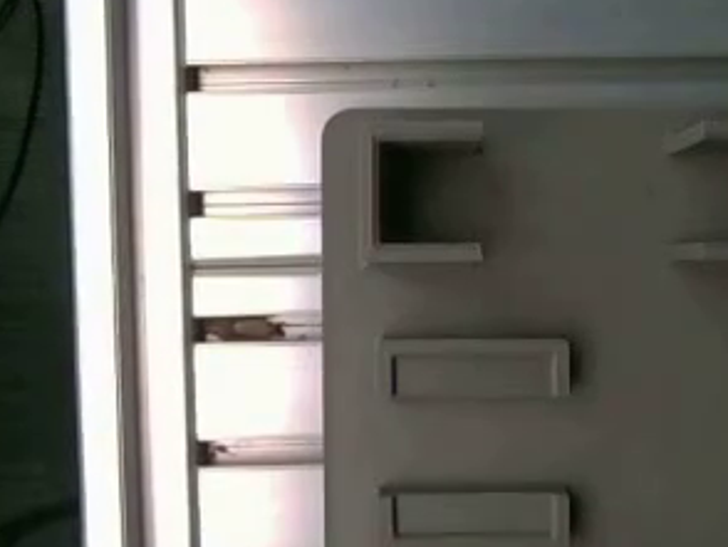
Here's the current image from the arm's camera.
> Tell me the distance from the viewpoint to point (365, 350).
307 mm.
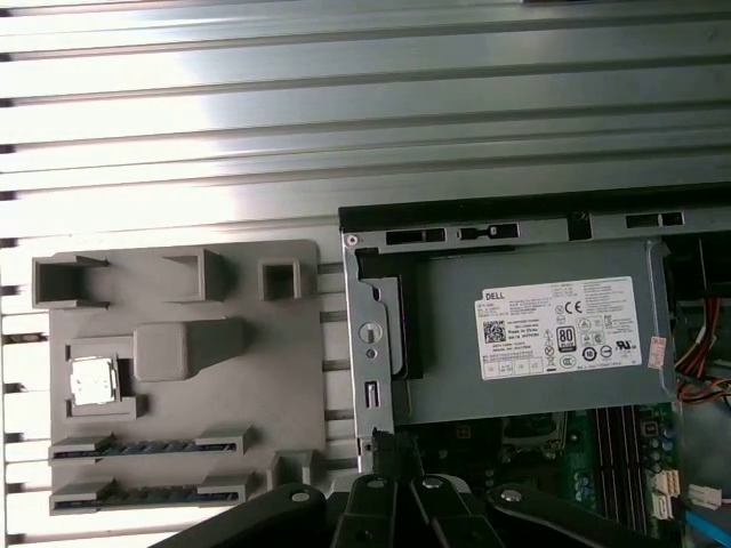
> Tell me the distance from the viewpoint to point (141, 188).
376 mm.
